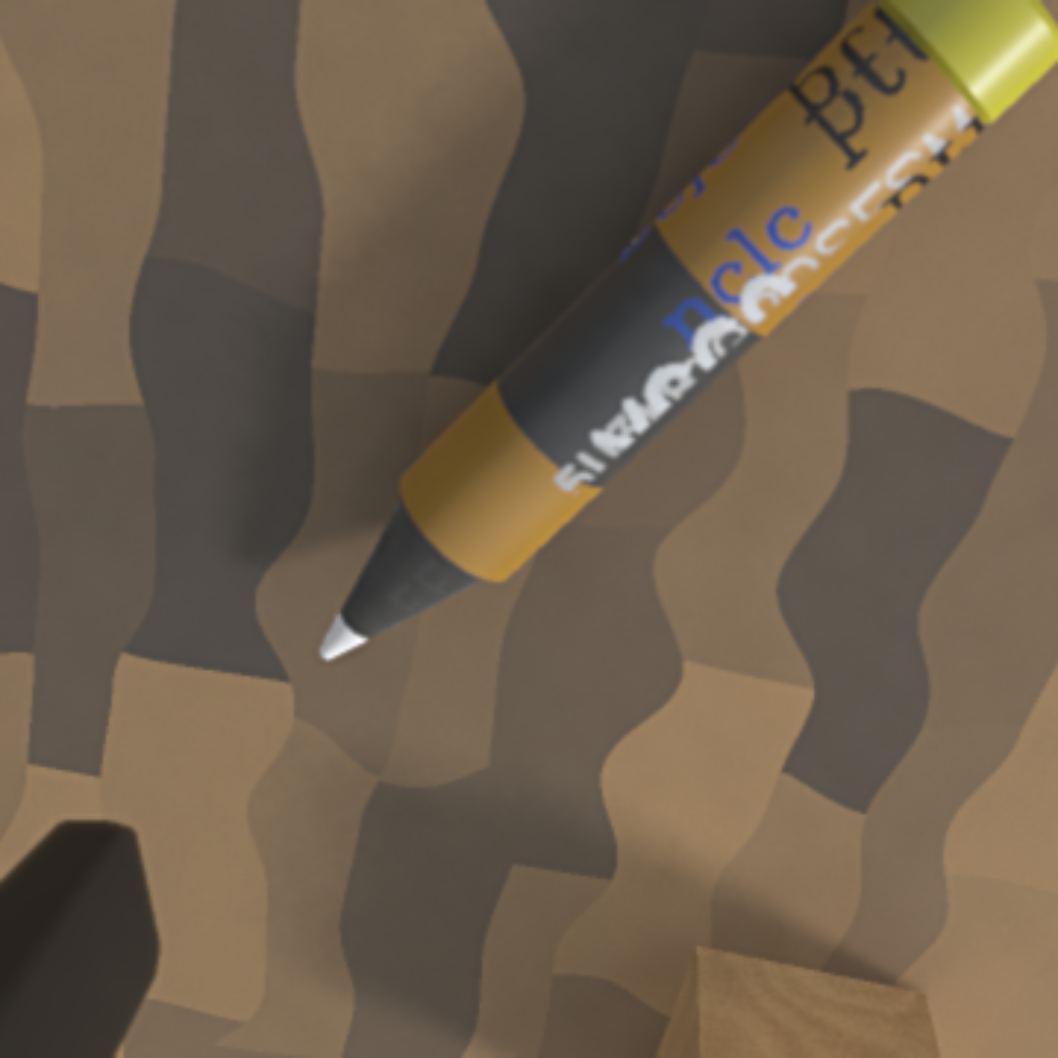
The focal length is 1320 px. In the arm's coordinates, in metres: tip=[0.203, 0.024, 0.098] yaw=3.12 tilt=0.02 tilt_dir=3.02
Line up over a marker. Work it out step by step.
Marker: at (697, 292)
Where the gripper would land: (758, 500)
Offset right in the picture ≈ -0.010 m
Offset up in the picture ≈ 0.033 m
Picture right, in the arm's axes = (cos(yaw), sin(yaw)) = (cos(3.12), sin(3.12)) = (-1.000, 0.022)
Picture up, in the arm's axes = (-sin(yaw), cos(yaw)) = (-0.022, -1.000)
Move = offset right × picture right + offset up × picture up = -0.010 × (-1.000, 0.022) + 0.033 × (-0.022, -1.000) = (0.009, -0.033) m
Goal = tip + move = (0.203, 0.024) + (0.009, -0.033) = (0.212, -0.009) m
Length of the move = √(0.009² + (-0.033)²) = 0.034 m
Lined up to begin with (within 0.02 m)? 0.034 ≥ 0.02, so no
